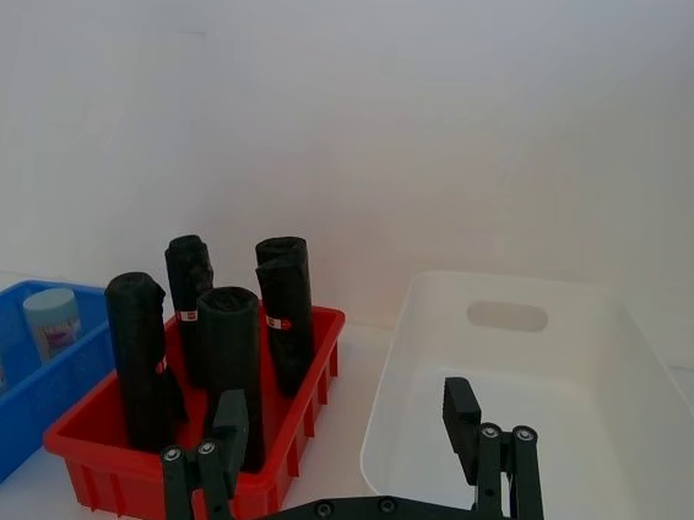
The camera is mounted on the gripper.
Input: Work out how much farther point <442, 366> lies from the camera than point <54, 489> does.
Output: That's about 0.135 meters.
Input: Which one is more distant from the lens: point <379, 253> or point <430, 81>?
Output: Point <379, 253> is the more distant one.
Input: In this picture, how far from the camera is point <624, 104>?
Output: Depth: 0.457 meters.
